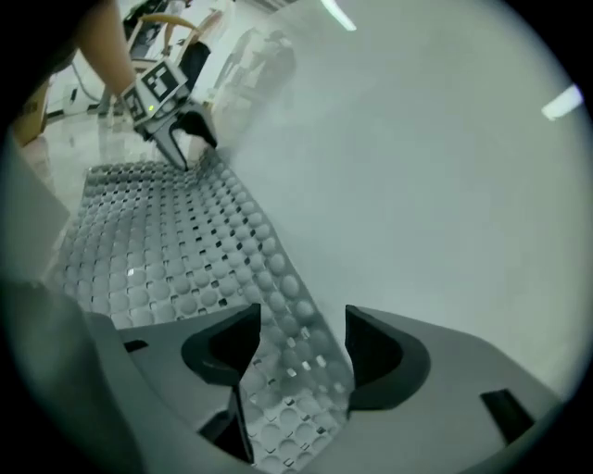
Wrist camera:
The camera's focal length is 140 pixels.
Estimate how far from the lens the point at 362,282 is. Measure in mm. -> The camera is 127 mm from the point at 362,282.
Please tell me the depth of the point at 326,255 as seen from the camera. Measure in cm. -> 14.6 cm or so.
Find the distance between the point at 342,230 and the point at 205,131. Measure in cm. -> Around 33.2 cm, point to point.
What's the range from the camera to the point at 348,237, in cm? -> Close to 13.3 cm.
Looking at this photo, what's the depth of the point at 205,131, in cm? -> Around 21.9 cm.
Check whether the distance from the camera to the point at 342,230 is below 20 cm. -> yes
